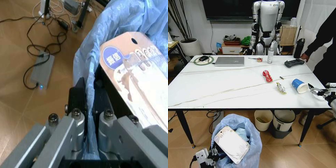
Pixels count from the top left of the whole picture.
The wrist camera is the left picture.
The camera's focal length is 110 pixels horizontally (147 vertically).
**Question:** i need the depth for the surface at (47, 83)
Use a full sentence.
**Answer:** Measured from the camera, the surface at (47, 83) is 85.7 cm away.

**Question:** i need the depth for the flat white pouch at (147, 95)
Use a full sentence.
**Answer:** Looking through the camera, the flat white pouch at (147, 95) is about 10.6 cm away.

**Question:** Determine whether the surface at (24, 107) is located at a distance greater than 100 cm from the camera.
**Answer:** no

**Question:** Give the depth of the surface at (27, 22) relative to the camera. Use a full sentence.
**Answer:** The camera is separated from the surface at (27, 22) by 108.9 cm.

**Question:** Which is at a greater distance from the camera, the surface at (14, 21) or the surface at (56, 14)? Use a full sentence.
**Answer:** Looking at the surface at (14, 21) and the surface at (56, 14), the one further back is the surface at (56, 14).

